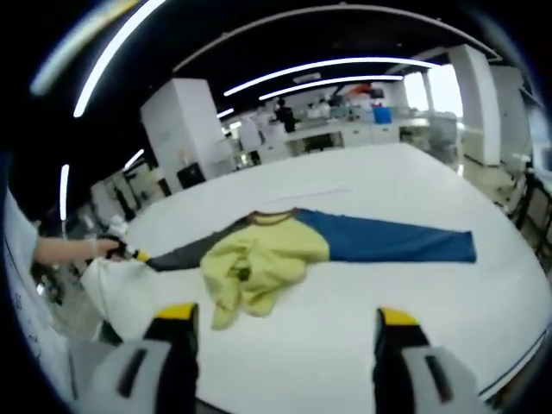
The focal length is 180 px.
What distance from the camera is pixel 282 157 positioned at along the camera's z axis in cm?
239.1

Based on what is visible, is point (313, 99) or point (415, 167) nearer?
point (415, 167)

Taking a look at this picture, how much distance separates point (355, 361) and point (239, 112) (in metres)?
6.82

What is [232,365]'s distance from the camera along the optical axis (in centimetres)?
19.1

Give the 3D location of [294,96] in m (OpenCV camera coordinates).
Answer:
(0.368, -4.505, 5.218)

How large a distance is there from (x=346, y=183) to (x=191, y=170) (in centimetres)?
254.0

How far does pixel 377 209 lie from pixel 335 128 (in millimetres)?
2257

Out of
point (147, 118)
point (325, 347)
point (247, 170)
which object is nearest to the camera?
point (325, 347)

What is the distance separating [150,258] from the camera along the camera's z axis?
527mm

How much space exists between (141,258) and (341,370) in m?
0.65

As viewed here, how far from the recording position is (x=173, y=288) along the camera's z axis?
0.36 meters

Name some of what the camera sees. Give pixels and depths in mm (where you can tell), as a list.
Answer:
- white table (449,328)
- flat blue sleeve (388,241): 302 mm
- dark grey sleeve (185,253): 487 mm

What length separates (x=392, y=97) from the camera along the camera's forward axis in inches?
168.87

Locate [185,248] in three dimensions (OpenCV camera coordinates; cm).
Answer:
(-31.4, 7.9, 51.0)

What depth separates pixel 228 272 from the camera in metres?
0.32

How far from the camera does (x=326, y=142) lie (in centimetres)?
308.4

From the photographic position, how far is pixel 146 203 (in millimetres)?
4557

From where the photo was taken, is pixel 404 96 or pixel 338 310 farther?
pixel 404 96
